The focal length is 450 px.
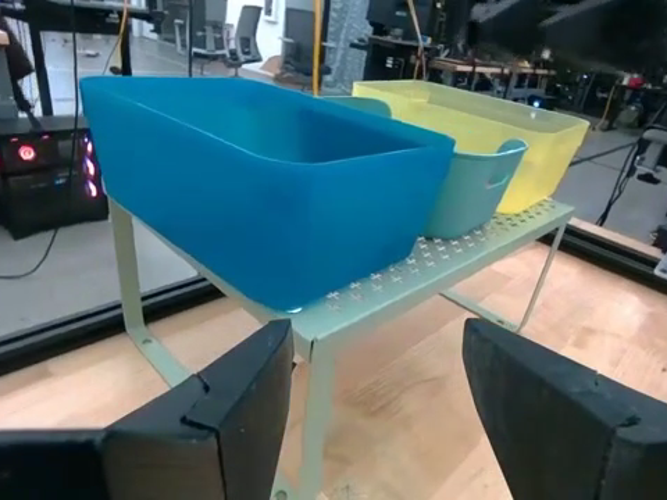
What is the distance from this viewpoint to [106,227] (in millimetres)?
2274

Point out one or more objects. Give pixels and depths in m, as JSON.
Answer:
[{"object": "pale green rack", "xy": [446, 271], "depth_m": 0.255}]

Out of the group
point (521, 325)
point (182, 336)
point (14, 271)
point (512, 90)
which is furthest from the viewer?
point (512, 90)

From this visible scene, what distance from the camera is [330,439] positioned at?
1.008 ft

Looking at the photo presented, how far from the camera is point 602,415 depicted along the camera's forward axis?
0.060 m

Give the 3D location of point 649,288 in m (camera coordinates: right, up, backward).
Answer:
(0.414, -0.050, -0.579)

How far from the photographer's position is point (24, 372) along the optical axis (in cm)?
31.9

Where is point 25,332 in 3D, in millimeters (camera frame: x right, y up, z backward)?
(-228, -61, -332)

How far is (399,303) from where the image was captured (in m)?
0.224

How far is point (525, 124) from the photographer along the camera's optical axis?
424 mm

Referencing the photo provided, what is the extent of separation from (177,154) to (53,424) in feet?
0.688

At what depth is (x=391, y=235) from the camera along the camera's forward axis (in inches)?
8.99

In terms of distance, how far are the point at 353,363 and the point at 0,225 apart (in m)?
2.387

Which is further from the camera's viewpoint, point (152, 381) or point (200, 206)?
point (152, 381)

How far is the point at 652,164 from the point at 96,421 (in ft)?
3.643

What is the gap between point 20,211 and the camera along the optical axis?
2.051 metres

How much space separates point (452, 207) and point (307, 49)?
5563mm

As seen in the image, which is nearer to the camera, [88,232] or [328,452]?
[328,452]
